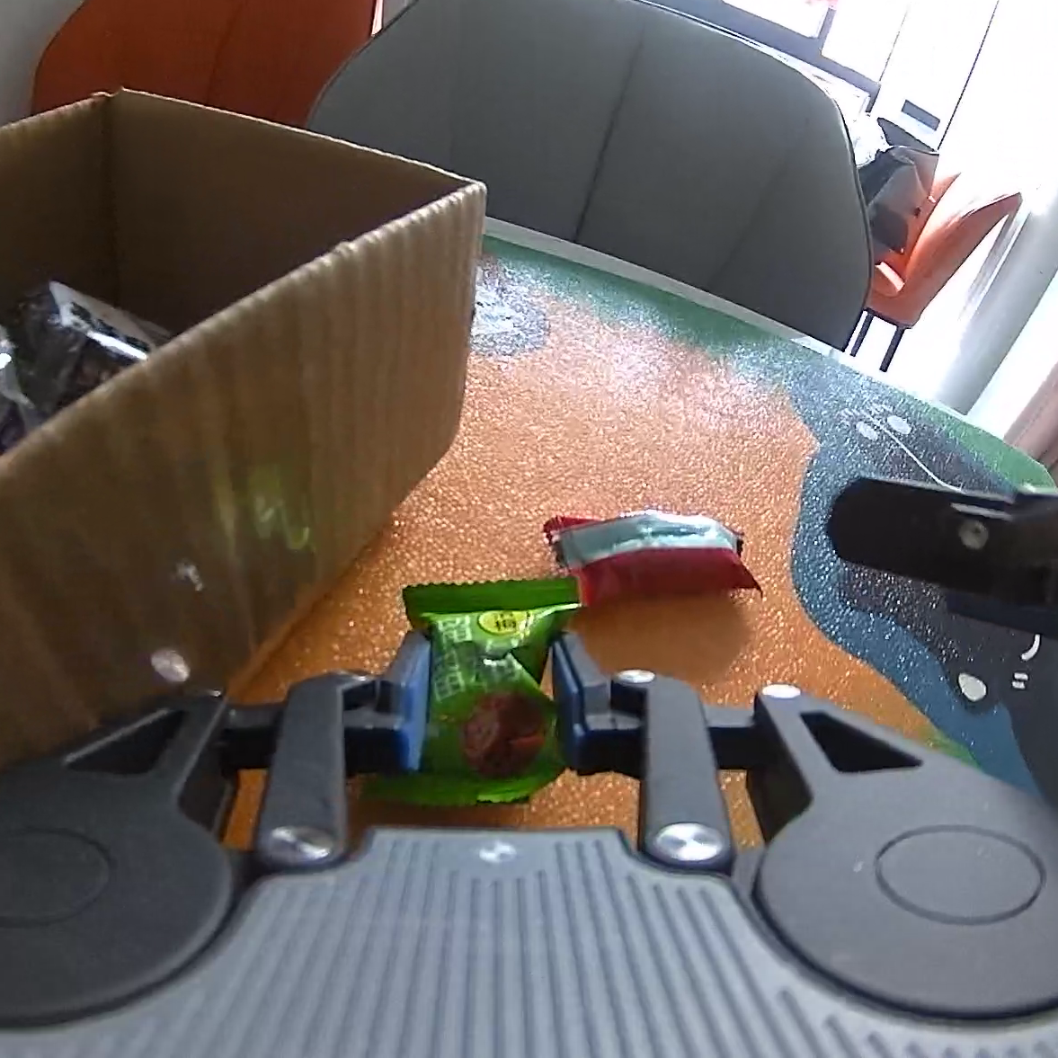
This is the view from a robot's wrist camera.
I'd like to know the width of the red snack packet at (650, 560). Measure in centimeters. Looks like 2.6 cm.
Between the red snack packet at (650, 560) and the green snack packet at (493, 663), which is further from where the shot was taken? That would be the red snack packet.
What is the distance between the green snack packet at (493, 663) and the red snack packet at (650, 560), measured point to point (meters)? Estimated: 0.080 m.
